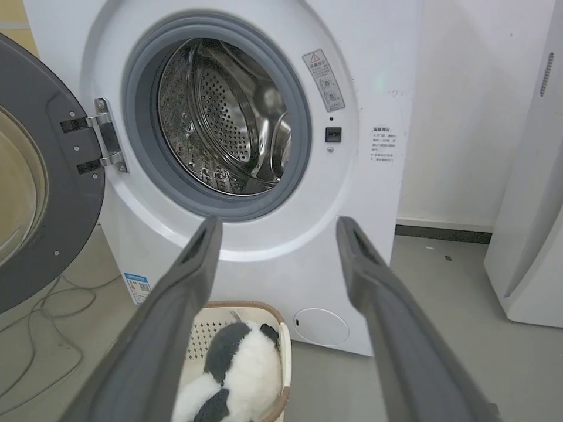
range to the surface at (47,388) ... 59.3 centimetres
the surface at (284,199) depth from viewpoint ... 49.3 centimetres
deeper object, the surface at (53,207) vs the surface at (420,218) ... the surface at (420,218)
depth to the surface at (33,247) ... 46.8 centimetres
the surface at (379,208) distance to camera ... 43.2 centimetres
camera range to the surface at (302,363) ... 62.2 centimetres
3D dist the surface at (47,388) to the surface at (379,208) ... 78.3 centimetres
